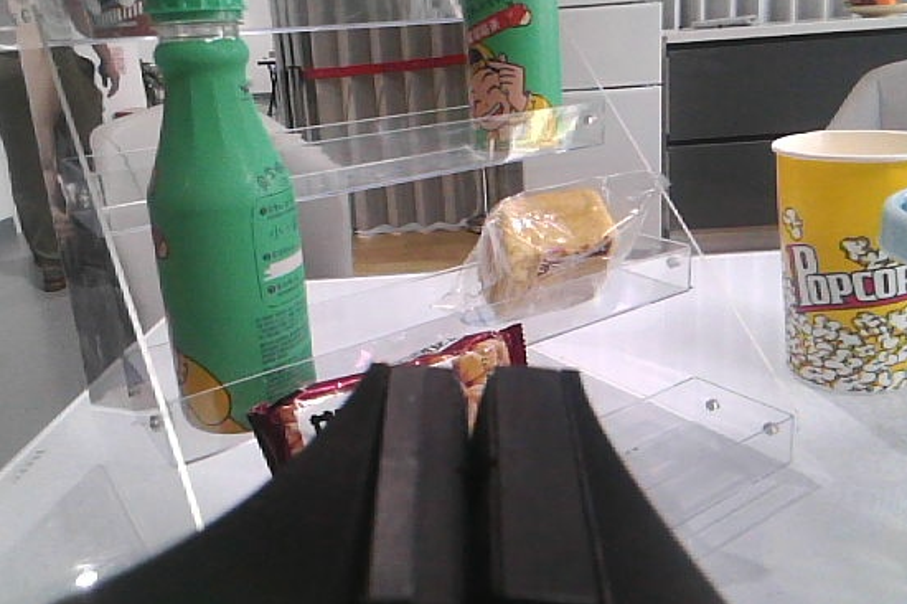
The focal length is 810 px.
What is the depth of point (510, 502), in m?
0.082
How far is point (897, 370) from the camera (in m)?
0.574
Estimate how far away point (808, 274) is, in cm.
57.3
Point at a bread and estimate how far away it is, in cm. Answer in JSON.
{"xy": [553, 246], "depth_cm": 45.8}
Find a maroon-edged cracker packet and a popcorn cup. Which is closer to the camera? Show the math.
Maroon-edged cracker packet: pixel (300, 416), depth ~ 34.5 cm
Popcorn cup: pixel (858, 259), depth ~ 54.9 cm
Compare the depths: 34.5 < 54.9
Closer: maroon-edged cracker packet
